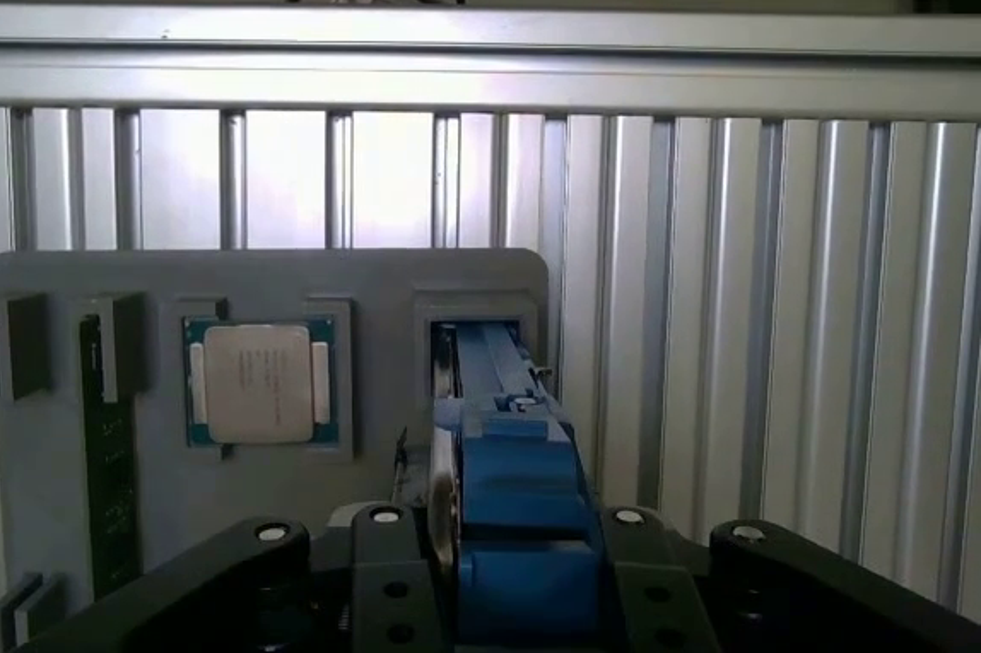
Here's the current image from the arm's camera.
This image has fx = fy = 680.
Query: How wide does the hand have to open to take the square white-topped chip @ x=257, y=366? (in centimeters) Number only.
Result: 3.6
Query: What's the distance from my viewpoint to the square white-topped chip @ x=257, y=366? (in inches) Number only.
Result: 9.0
